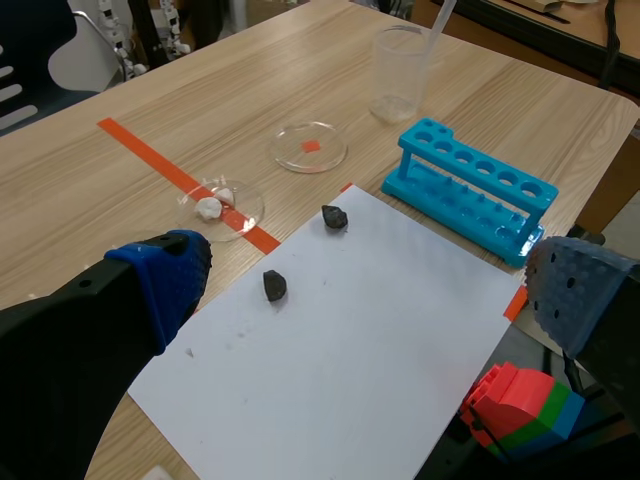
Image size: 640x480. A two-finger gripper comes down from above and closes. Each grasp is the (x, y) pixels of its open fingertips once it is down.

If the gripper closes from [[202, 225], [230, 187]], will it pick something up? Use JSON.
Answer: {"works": true}

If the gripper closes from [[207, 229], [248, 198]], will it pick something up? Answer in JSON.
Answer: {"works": false, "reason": "slips"}

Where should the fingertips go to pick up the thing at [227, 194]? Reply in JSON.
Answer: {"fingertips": [[199, 230], [229, 182]]}

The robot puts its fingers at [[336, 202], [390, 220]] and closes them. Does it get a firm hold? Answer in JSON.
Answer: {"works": false, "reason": "misses"}

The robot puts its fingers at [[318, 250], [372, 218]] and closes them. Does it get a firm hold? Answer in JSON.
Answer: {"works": false, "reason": "slips"}

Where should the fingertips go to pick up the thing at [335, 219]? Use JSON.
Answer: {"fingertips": [[324, 240], [341, 205]]}

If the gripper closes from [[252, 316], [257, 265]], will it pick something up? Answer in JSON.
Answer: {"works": false, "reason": "slips"}

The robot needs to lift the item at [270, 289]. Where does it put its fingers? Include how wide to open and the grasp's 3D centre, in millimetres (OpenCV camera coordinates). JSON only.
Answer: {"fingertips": [[252, 292], [297, 286]], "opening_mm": 40, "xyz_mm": [-42, 37, 348]}

